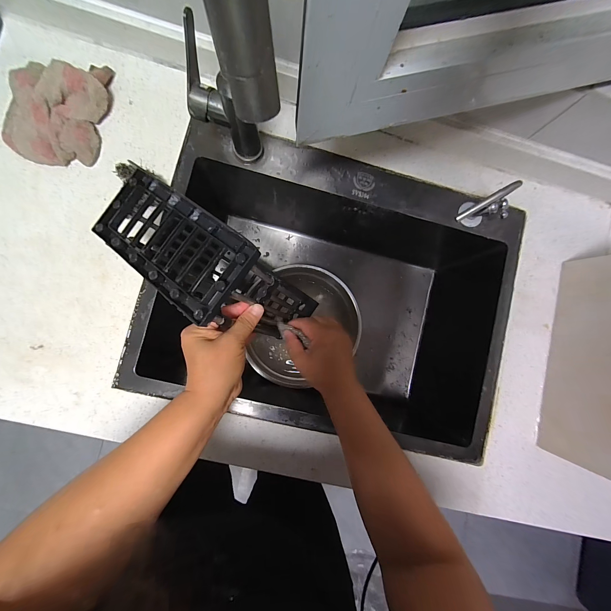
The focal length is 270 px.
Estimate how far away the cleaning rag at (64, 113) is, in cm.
38.3
